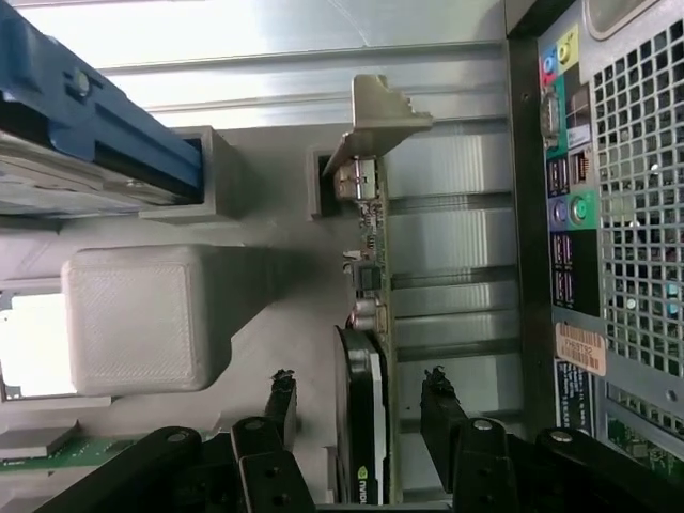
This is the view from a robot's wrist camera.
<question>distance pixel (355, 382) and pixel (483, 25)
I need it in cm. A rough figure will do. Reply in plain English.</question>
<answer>The direct distance between pixel (355, 382) and pixel (483, 25) works out to 19 centimetres.</answer>
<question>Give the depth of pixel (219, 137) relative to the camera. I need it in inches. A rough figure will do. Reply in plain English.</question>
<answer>From the lens, pixel (219, 137) is about 7 inches away.</answer>
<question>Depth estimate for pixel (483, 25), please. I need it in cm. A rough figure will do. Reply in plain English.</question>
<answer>Relative to the camera, pixel (483, 25) sits at a depth of 22 centimetres.</answer>
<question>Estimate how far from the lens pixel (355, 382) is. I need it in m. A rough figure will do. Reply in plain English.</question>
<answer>Relative to the camera, pixel (355, 382) sits at a depth of 0.14 metres.</answer>
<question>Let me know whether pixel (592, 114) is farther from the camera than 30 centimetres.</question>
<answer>no</answer>
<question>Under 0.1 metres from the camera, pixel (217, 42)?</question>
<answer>no</answer>
